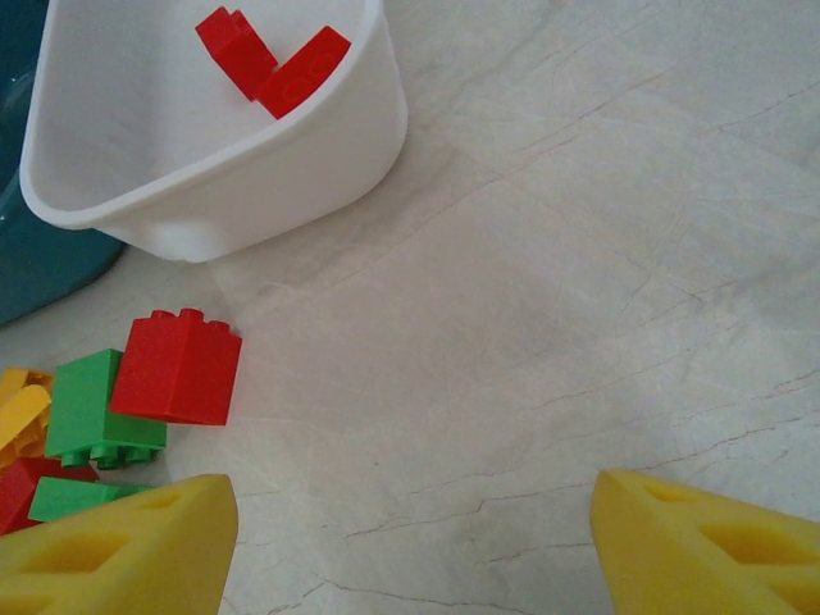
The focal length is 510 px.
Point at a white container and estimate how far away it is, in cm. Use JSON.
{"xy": [255, 167], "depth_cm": 17.3}
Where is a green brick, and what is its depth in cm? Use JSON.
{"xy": [90, 411], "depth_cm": 19.7}
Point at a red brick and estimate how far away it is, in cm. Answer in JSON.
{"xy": [177, 365], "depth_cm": 18.8}
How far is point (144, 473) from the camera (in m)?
0.22
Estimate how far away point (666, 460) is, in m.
0.14
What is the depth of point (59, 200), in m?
0.20
